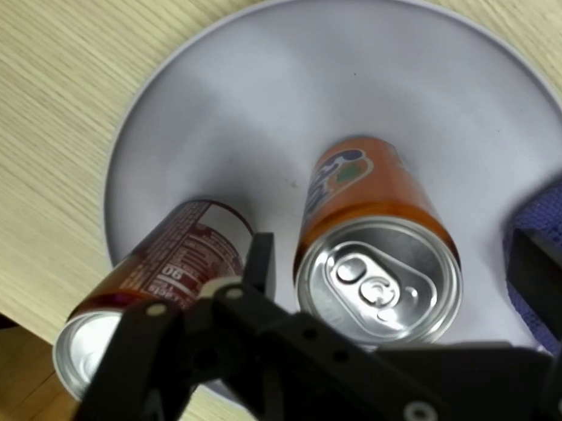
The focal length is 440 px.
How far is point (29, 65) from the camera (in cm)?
23.4
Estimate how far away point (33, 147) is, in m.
0.25
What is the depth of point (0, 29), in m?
0.23
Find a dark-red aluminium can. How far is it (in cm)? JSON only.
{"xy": [161, 272], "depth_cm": 17.8}
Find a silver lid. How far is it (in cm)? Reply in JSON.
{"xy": [379, 282], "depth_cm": 14.2}
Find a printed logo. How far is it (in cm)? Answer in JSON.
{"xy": [342, 173], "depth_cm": 17.7}
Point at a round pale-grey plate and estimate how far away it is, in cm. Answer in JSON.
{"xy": [342, 58], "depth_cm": 21.5}
